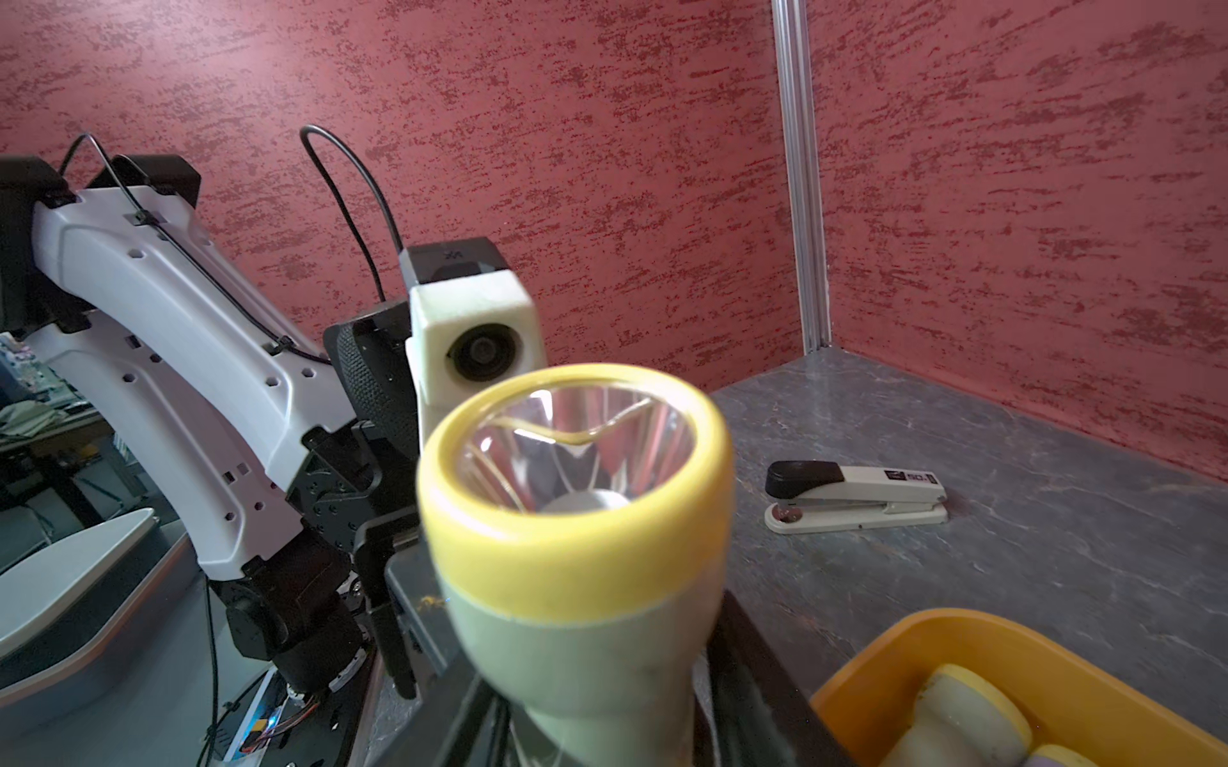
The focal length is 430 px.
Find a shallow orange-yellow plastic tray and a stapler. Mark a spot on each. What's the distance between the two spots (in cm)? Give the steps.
Shallow orange-yellow plastic tray: pixel (1085, 712), depth ≈ 21.5 cm
Stapler: pixel (833, 496), depth ≈ 39.7 cm
Offset in the image plane ≈ 6.0 cm
Depth offset = 39.7 − 21.5 = 18.2 cm
Total distance = √(offset in the image plane² + depth offset²) = √(6.0² + 18.2²) = 19.2 cm
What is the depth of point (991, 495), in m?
0.394
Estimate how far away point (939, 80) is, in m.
0.476
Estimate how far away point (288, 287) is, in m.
0.582
